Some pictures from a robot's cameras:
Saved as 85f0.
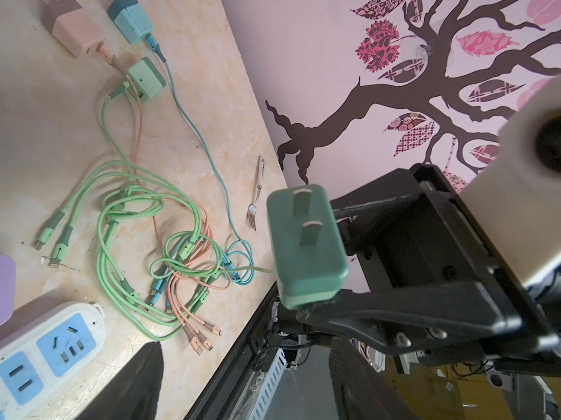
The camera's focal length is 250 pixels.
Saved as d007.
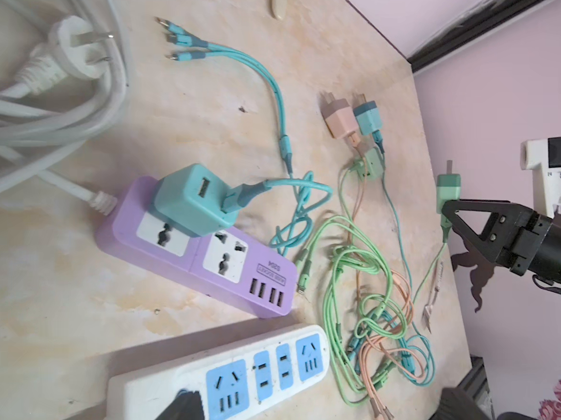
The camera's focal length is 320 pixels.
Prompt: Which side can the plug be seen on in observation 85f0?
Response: Left

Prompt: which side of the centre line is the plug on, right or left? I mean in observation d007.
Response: Left

